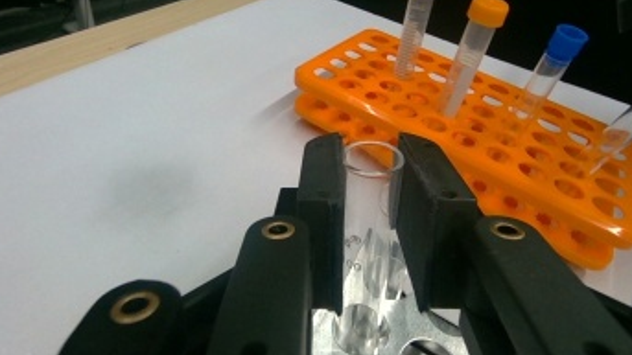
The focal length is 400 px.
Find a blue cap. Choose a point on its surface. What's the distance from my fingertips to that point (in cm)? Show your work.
Where the fingertips would meet: pixel (365, 168), depth ≈ 11.4 cm
Blue cap: pixel (568, 39), depth ≈ 20.9 cm
Forward = object depth − fingertip depth = 20.9 − 11.4 = 9.5 cm
Right of the fingertips ≈ 11.5 cm
Down from the fingertips ≈ -6.1 cm
Total distance = √(forward² + right² + down²) = √(9.5² + 11.5² + (-6.1)²) = 16.1 cm
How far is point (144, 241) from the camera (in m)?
0.223
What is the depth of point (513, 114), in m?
0.290
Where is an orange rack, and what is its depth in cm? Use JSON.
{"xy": [522, 171], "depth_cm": 25.5}
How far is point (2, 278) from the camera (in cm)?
19.5
